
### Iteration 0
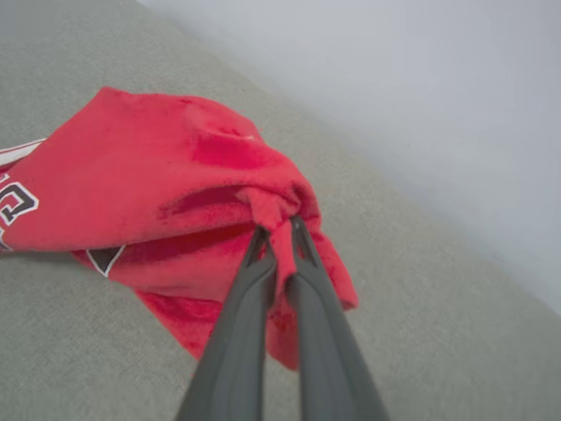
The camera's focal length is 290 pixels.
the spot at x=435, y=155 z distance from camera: 48 centimetres
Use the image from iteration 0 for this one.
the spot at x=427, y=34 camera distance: 38 centimetres

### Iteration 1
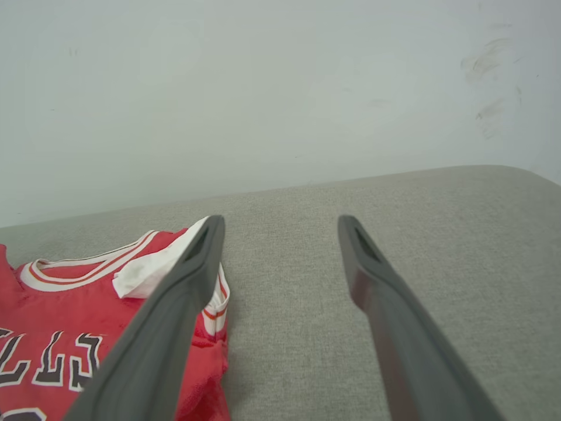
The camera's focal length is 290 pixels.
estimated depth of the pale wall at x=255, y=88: 53 centimetres
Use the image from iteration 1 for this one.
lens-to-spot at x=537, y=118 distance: 53 centimetres
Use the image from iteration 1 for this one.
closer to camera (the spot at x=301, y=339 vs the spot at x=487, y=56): the spot at x=301, y=339
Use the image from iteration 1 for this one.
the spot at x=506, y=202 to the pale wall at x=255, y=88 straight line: 43 centimetres
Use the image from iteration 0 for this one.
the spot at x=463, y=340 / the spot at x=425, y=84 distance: 35 centimetres
